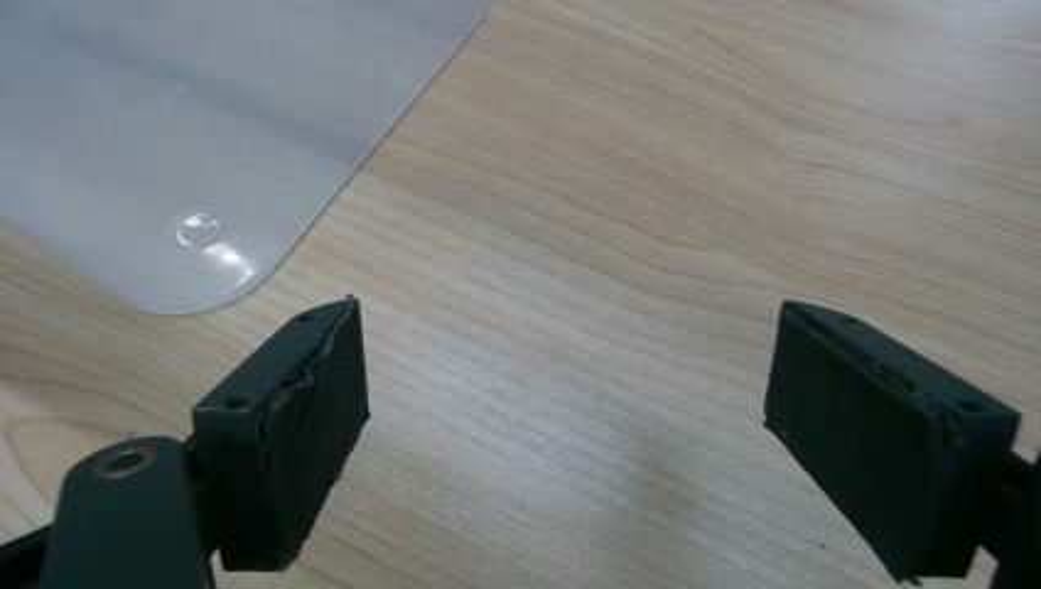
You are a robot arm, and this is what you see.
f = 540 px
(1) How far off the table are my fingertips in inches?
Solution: 1.3
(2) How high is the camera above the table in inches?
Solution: 5.4
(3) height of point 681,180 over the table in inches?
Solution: 0.0
